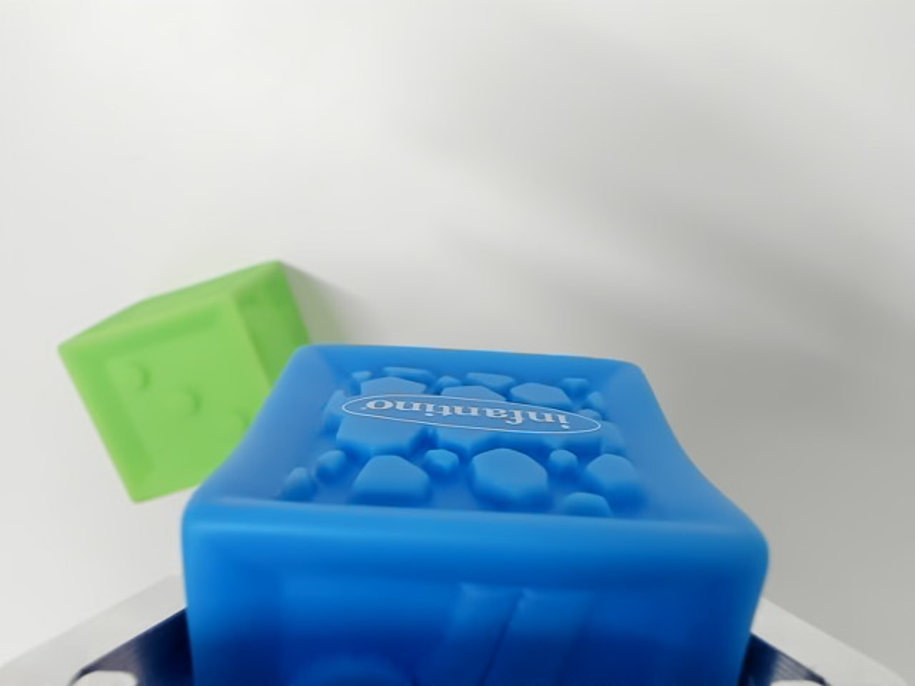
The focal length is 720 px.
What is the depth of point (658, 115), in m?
0.243
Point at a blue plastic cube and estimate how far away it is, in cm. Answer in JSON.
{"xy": [452, 563], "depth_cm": 6.9}
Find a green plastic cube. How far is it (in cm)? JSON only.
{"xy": [173, 375], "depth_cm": 21.2}
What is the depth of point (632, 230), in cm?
25.3
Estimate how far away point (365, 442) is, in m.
0.081
